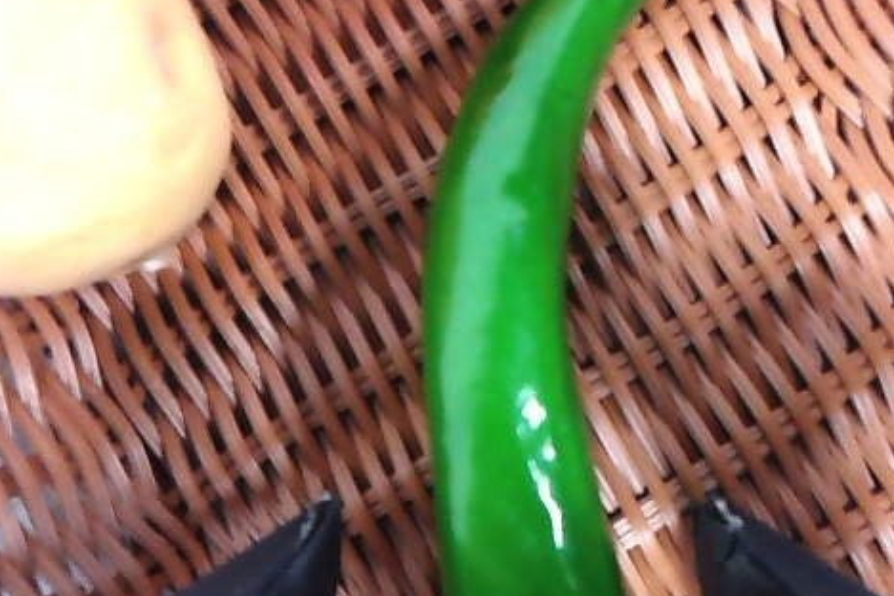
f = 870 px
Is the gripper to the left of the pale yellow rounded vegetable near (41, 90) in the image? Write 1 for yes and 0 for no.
0
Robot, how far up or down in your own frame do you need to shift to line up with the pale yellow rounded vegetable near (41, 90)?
up 64 millimetres
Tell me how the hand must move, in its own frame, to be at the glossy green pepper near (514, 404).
left 1 millimetre / up 20 millimetres / back 1 millimetre
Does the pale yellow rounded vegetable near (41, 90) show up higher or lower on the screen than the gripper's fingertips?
higher
